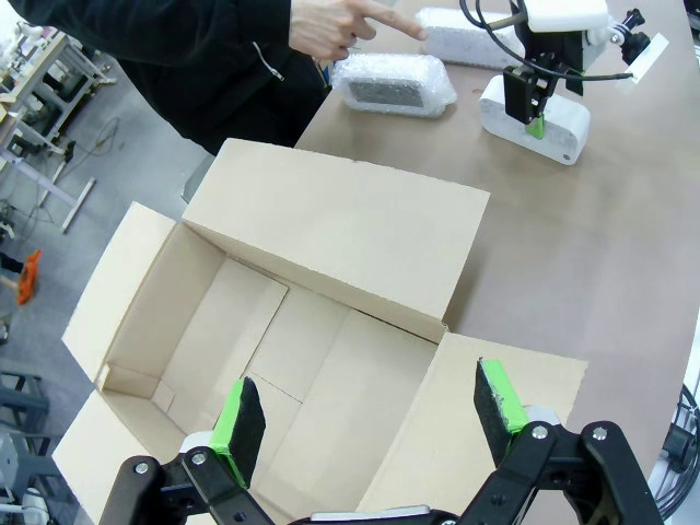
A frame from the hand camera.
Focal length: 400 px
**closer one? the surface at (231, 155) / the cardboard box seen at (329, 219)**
the cardboard box seen at (329, 219)

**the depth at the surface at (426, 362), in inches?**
~15.7 in

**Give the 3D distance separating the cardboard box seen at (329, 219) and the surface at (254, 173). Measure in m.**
~0.126 m

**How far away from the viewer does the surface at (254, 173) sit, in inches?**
~17.4 in

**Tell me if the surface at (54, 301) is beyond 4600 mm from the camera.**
no

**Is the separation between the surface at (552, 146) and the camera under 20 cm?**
no

